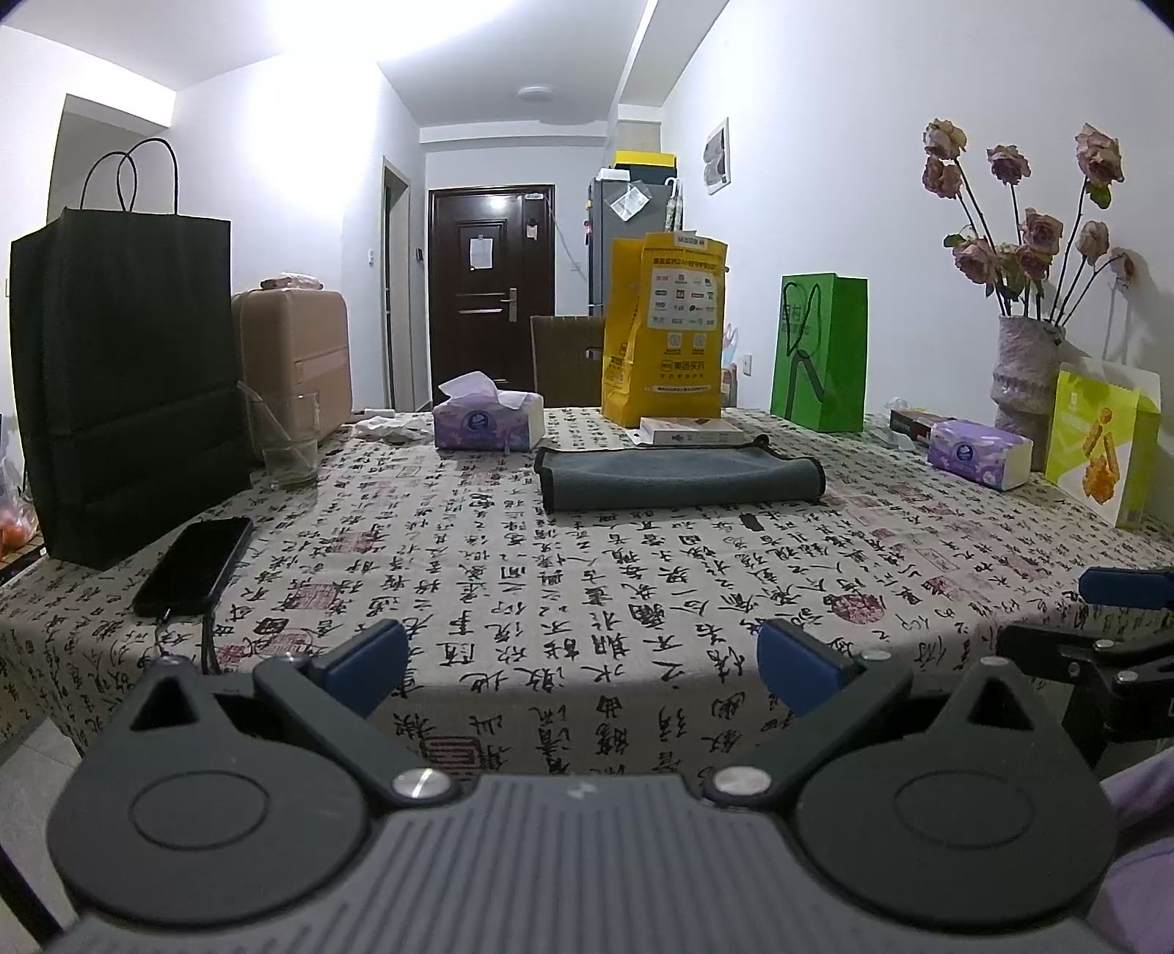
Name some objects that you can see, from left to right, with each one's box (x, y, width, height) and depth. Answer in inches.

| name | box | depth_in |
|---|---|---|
| black smartphone | [132, 517, 121, 101] | 13.1 |
| beige suitcase | [233, 288, 119, 149] | 23.4 |
| clear glass cup | [248, 392, 73, 96] | 22.6 |
| brown wooden door | [429, 186, 125, 215] | 182.4 |
| purple tissue pack | [434, 371, 110, 80] | 27.4 |
| gray folded cloth | [534, 435, 291, 76] | 21.9 |
| yellow shopping bag | [602, 233, 125, 194] | 31.1 |
| white flat box | [633, 418, 117, 29] | 28.7 |
| green paper bag | [770, 273, 97, 159] | 33.0 |
| purple tissue pack | [928, 420, 104, 70] | 22.3 |
| flower vase | [991, 315, 74, 156] | 24.3 |

